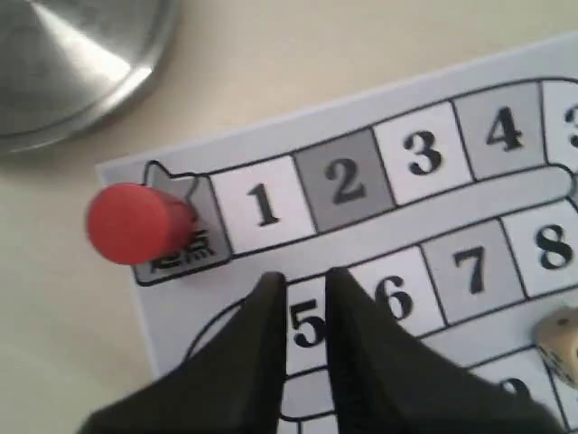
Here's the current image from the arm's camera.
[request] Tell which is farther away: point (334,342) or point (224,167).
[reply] point (224,167)
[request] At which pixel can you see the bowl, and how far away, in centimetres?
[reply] (73,63), 24.0 cm
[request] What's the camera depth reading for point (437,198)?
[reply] about 24.4 cm
